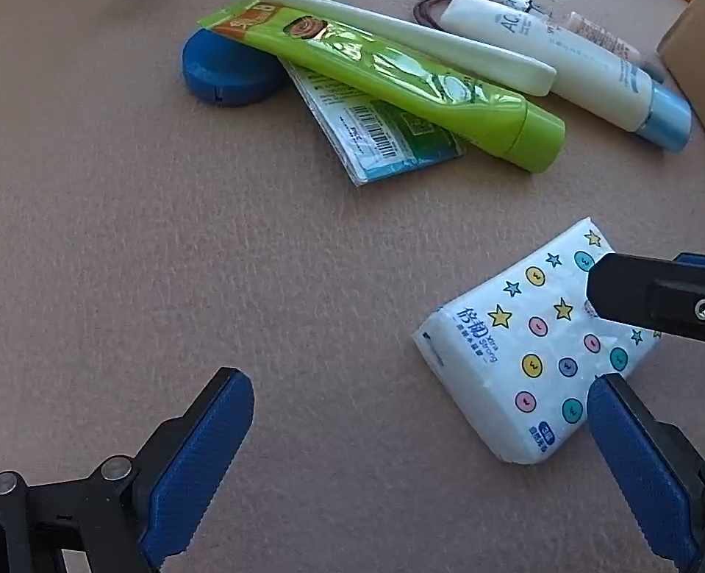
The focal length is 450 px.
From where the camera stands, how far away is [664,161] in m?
0.199

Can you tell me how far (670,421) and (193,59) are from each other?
0.832 feet

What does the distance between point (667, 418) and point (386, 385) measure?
119 mm

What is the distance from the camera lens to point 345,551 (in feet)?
0.410

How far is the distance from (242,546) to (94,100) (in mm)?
191

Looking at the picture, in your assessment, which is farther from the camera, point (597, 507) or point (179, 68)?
point (179, 68)

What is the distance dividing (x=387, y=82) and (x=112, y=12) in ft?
0.574

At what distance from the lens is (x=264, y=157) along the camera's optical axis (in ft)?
0.562

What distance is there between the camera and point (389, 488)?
134 mm

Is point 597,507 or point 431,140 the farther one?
point 431,140

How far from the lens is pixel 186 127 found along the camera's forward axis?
17.3cm

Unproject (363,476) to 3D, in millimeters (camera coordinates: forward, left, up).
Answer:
(134, -2, -60)

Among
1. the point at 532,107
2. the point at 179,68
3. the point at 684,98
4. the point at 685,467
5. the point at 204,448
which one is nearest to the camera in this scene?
the point at 685,467

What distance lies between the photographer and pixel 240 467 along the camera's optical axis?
13.2 centimetres

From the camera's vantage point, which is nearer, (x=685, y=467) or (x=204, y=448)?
(x=685, y=467)

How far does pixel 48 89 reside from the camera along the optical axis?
0.570 ft

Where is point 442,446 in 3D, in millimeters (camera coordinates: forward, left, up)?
(140, -28, -53)

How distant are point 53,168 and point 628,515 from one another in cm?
27.0

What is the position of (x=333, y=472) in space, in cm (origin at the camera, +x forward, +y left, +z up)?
(13.4, 0.7, -5.8)

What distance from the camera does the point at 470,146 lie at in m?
0.184

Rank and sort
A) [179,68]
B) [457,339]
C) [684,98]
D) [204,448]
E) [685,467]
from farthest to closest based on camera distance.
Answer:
[684,98] → [179,68] → [457,339] → [204,448] → [685,467]

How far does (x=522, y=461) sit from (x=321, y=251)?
0.097 m

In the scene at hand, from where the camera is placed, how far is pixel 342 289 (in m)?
0.156
